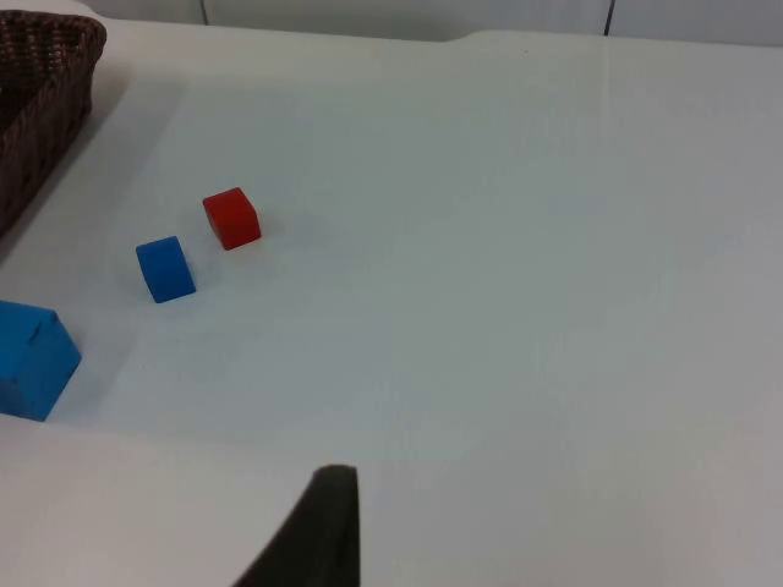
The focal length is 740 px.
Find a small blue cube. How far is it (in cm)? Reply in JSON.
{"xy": [165, 268], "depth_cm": 49.5}
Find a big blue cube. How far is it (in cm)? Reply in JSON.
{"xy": [31, 357], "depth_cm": 43.1}
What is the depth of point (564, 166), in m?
0.59
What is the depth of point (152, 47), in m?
0.72
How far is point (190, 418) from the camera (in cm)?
45.2
